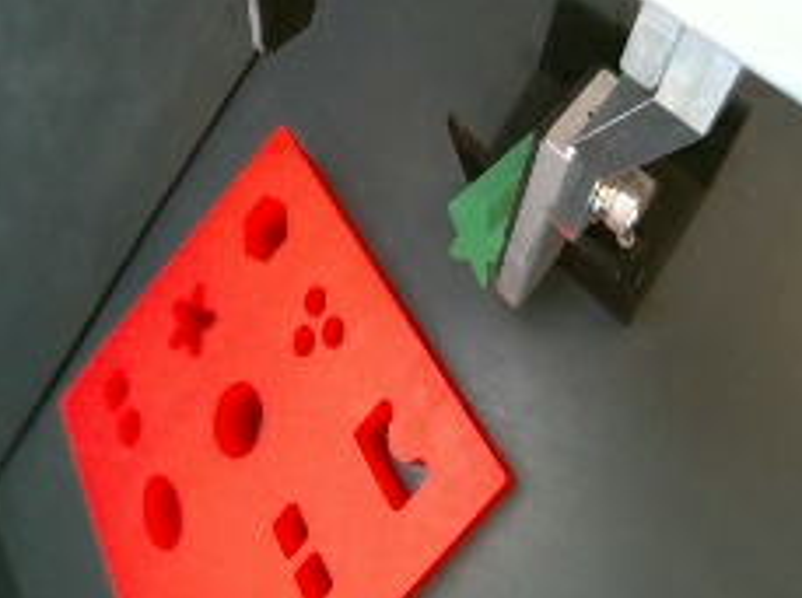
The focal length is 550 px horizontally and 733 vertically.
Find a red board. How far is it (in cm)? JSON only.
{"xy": [271, 456], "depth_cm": 33.2}
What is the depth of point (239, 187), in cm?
38.9
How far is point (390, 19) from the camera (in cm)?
43.6
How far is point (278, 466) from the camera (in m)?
0.33
